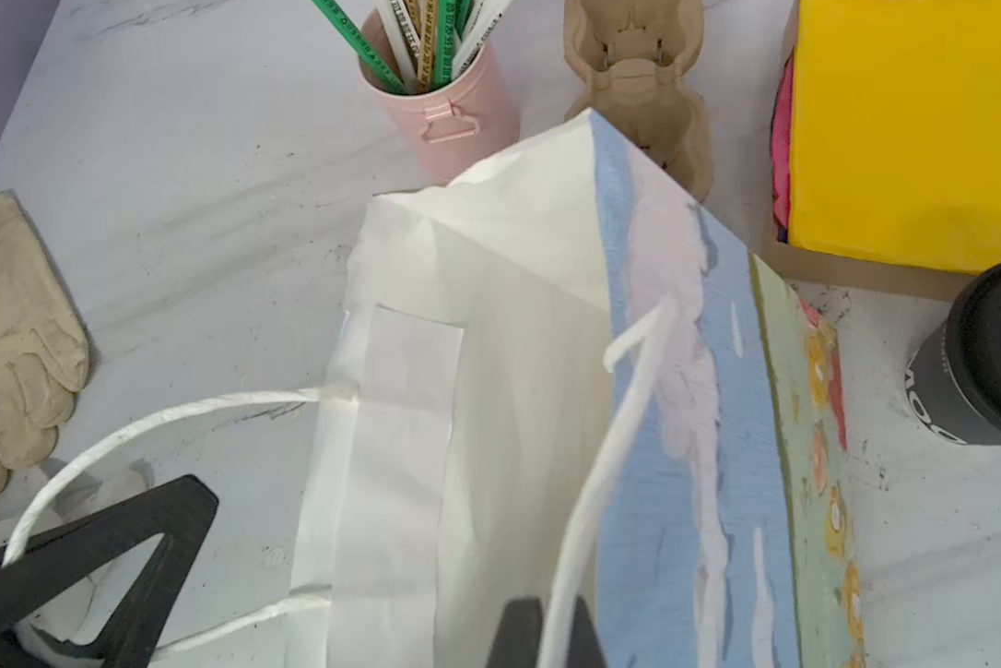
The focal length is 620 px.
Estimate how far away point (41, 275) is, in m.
0.55
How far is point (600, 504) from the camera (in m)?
0.09
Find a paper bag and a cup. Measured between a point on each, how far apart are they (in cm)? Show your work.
Paper bag: pixel (693, 631), depth ≈ 16.8 cm
Cup: pixel (460, 124), depth ≈ 44.2 cm
Difference across the image ≈ 21.4 cm
Depth difference = 44.2 - 16.8 = 27.4 cm
Total distance = √(difference across the image² + depth difference²) = √(21.4² + 27.4²) = 34.8 cm
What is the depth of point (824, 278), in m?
0.43
